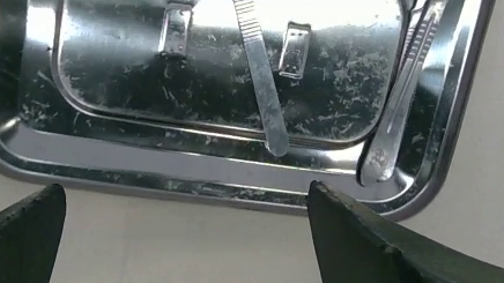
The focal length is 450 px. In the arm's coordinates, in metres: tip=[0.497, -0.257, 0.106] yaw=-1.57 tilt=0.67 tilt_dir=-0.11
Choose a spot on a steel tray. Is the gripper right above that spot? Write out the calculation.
Steel tray: pixel (108, 77)
Spot straight below the gripper: (179, 134)
Offset right in the image ≈ -0.034 m
Offset up in the image ≈ 0.029 m
Image right, in the arm's axes = (cos(yaw), sin(yaw)) = (cos(-1.57), sin(-1.57)) = (0.001, -1.000)
Image up, in the arm's axes = (-sin(yaw), cos(yaw)) = (1.000, 0.001)
Move = offset right × image right + offset up × image up = -0.034 × (0.001, -1.000) + 0.029 × (1.000, 0.001) = (0.029, 0.034) m
Target = tip + move = (0.497, -0.257) + (0.029, 0.034) = (0.526, -0.223) m
Distance to move = √(0.029² + 0.034²) = 0.045 m
Lined up (within 0.02 m)? 0.045 ≥ 0.02, so no
